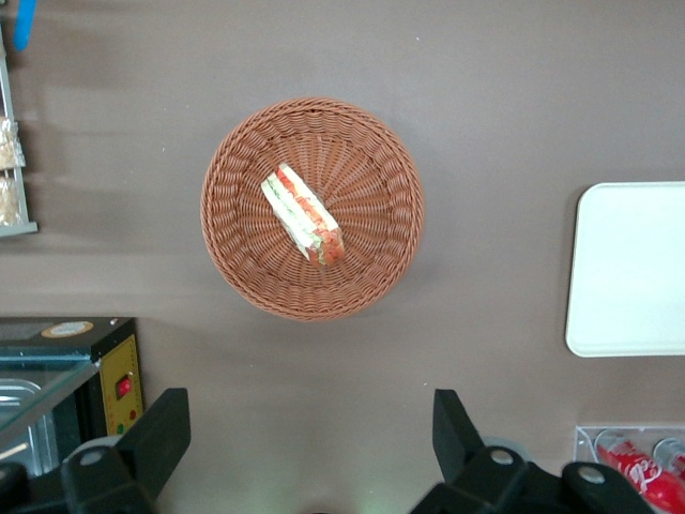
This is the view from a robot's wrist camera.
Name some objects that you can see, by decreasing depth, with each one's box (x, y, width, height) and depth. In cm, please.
clear plastic container: [574, 425, 111, 38], 67.6 cm
white tray: [566, 182, 119, 175], 62.6 cm
brown wicker basket: [201, 97, 223, 223], 57.6 cm
gray metal rack: [0, 27, 37, 211], 57.3 cm
red soda can: [595, 429, 90, 85], 56.5 cm
packaged bread: [0, 175, 20, 51], 56.4 cm
wrapped sandwich: [261, 163, 83, 105], 49.3 cm

